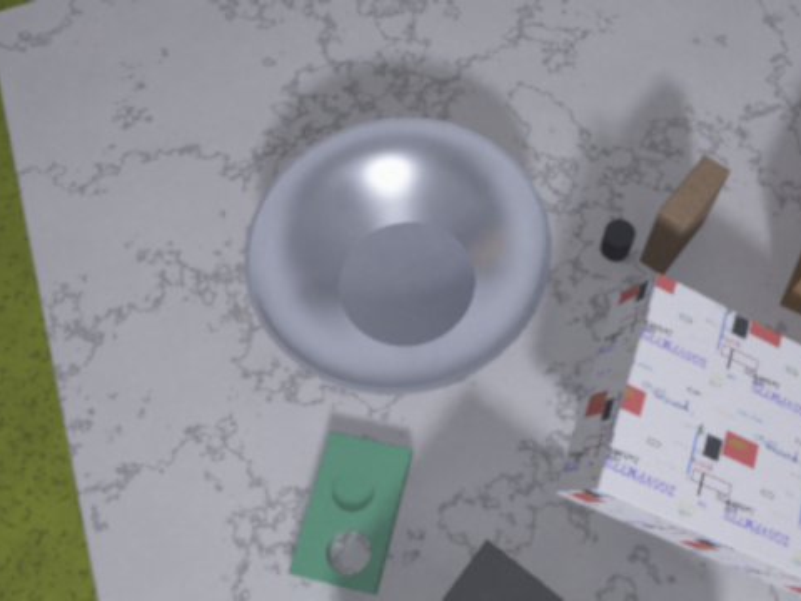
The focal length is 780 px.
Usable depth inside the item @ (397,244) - 0.050 metres
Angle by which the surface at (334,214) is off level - 40°
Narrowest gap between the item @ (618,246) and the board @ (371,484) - 0.168 metres
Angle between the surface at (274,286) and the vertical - 34°
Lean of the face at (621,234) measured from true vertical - 89°
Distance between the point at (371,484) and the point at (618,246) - 0.199 metres
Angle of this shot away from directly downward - 24°
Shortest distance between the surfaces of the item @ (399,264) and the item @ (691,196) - 0.059 metres
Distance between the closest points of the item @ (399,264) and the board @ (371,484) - 0.031 metres
